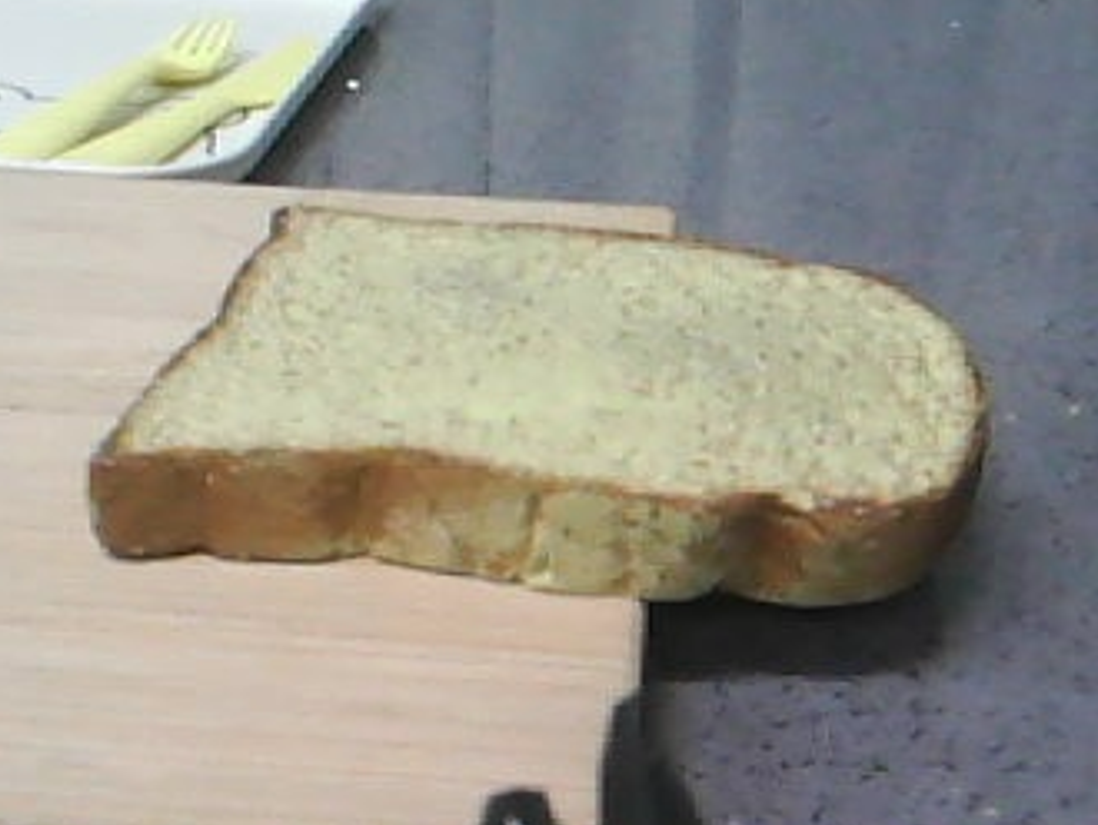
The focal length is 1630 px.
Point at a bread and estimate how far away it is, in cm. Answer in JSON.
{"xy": [550, 407], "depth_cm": 27.7}
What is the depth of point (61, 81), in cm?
54.8
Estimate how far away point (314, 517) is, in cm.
26.0
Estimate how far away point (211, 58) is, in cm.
55.3
